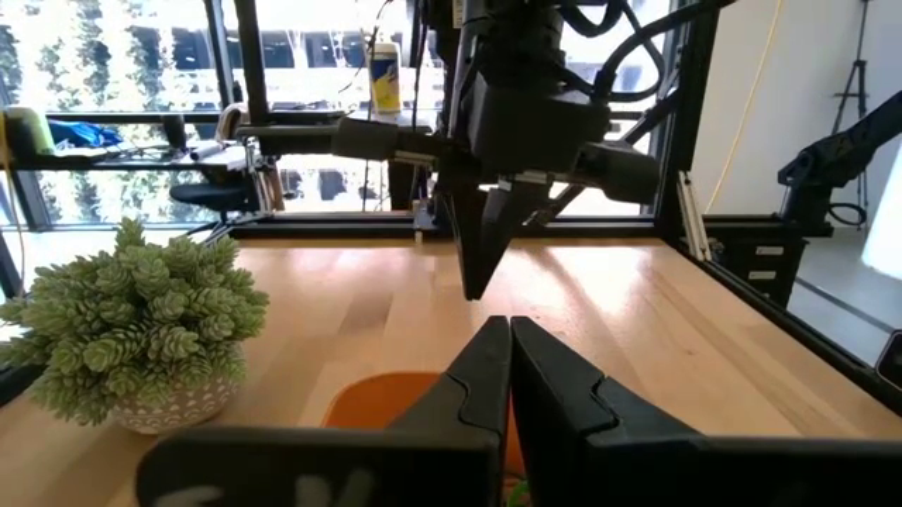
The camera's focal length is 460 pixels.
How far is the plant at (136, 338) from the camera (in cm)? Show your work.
Physical size ≈ 10.1 cm
Opposite edges: (109, 254), (158, 404)
Apparent size = √((158 − 109)² + (404 − 254)²) = 158 px
Distance = focal length × physical size ÷ apparent size = 460 × 10.1 ÷ 158 = 29.4 cm
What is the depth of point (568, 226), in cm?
76.2
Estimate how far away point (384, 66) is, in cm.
119.9
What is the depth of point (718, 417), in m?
0.350
